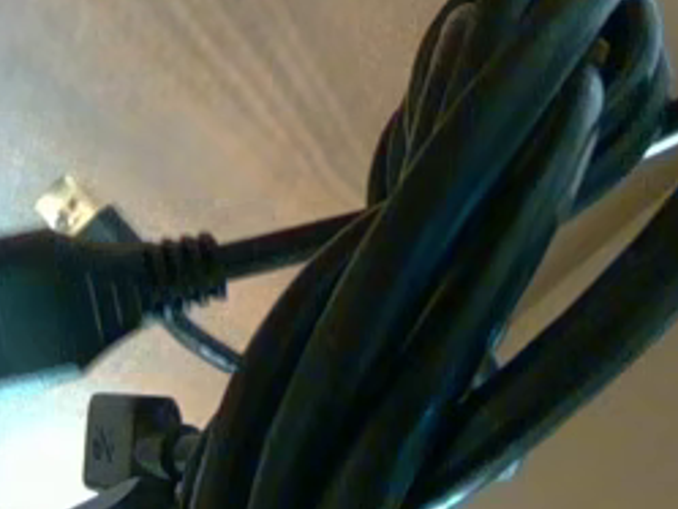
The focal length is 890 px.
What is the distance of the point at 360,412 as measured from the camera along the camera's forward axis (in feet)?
0.277

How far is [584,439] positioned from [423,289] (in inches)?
35.58

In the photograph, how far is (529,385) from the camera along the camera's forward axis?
8.6 centimetres

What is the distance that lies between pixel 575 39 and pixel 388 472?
0.049 meters

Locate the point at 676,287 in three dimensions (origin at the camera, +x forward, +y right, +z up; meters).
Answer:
(0.083, 0.031, -0.003)

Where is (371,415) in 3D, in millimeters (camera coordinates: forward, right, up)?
(85, 3, -15)

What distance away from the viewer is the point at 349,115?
1.427ft

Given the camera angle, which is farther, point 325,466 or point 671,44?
point 671,44

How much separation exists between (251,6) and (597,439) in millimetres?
729

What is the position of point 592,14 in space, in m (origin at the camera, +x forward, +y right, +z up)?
(0.096, 0.027, 0.025)

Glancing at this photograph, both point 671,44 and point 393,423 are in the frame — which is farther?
point 671,44

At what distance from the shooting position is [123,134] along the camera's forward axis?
1.114 ft

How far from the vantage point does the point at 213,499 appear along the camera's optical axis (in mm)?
87

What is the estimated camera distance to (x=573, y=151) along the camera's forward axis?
93 millimetres

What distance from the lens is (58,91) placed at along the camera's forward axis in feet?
0.985

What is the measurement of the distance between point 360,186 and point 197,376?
139 mm

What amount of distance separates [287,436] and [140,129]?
0.910ft

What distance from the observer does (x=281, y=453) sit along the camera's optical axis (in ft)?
0.274

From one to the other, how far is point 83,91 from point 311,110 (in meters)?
0.128

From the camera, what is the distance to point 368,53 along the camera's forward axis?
0.404 m

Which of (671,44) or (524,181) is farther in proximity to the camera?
(671,44)
